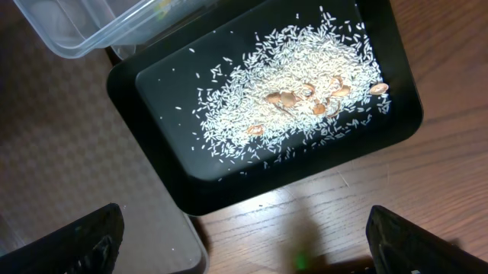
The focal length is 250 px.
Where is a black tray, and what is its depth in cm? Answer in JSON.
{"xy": [148, 88], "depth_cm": 28.5}
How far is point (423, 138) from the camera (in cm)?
27.2
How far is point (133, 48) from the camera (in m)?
0.27
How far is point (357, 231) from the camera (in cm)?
31.8
